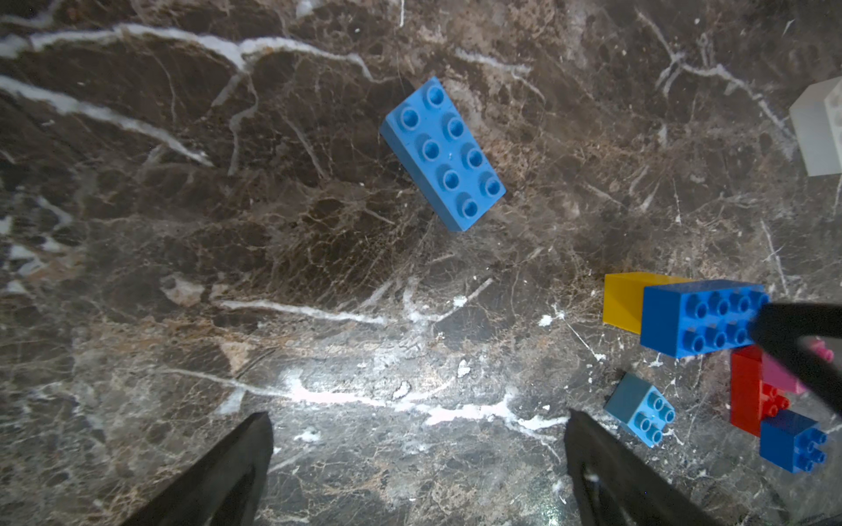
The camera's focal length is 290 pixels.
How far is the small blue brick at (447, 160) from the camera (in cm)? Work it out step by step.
True size ≈ 6.2 cm
Edges: (405, 100), (483, 213)
Apparent size = √((483 - 405)² + (213 - 100)²) = 137 px
Depth = focal length · true size / apparent size = 290 · 6.2 / 137 = 13.1 cm
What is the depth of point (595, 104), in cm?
18.7
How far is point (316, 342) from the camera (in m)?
0.153
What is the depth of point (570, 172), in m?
0.187
